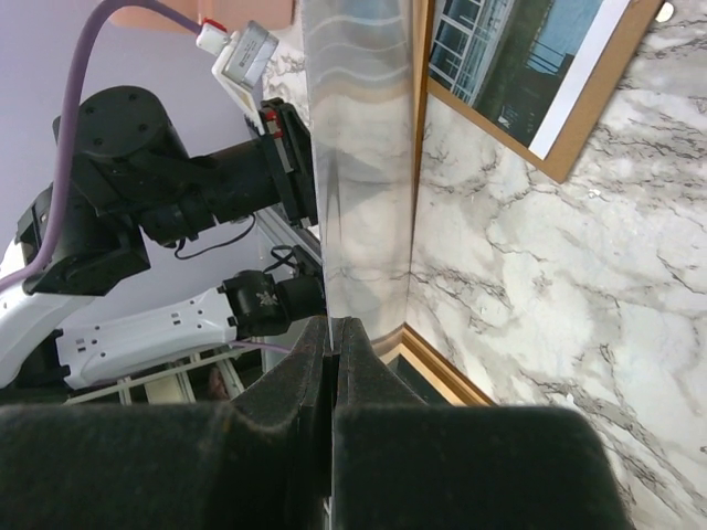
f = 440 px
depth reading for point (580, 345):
292 mm.
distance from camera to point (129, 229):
330 mm.
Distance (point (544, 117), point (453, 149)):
90 mm.
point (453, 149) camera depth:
355 mm.
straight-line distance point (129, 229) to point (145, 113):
95 mm.
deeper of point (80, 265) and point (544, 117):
Point (80, 265).
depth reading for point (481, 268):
359 mm.
